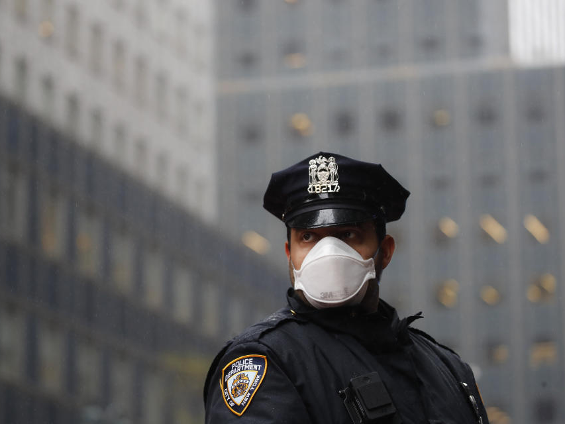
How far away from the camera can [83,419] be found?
26.8 metres

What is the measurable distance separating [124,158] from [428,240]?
1900 centimetres

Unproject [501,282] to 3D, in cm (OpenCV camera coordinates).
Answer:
(954, 308, 4648)

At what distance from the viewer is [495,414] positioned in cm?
4770

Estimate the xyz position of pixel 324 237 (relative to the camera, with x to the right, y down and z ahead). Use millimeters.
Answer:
(107, 65, 2720)

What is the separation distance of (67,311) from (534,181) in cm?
2444

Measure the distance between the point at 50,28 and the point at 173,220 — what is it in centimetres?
756

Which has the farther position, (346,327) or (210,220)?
(210,220)

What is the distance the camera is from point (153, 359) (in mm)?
30524

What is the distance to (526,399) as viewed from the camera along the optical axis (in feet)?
154

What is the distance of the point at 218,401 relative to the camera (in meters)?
2.46

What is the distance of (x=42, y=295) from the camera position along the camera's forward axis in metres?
25.6

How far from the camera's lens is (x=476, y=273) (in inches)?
1837

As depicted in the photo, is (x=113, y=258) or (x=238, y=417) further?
(x=113, y=258)

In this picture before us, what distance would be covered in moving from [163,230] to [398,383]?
29.2m

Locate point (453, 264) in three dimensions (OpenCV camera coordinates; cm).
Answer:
(755, 233, 4699)

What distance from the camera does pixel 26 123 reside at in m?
25.4

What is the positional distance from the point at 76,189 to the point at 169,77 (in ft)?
26.4

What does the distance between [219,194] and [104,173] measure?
1334 centimetres

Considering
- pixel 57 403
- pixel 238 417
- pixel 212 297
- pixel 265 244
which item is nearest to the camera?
pixel 238 417

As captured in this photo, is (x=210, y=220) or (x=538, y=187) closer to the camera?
(x=210, y=220)

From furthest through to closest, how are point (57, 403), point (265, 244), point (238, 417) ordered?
1. point (265, 244)
2. point (57, 403)
3. point (238, 417)

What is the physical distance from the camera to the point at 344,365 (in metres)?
2.57
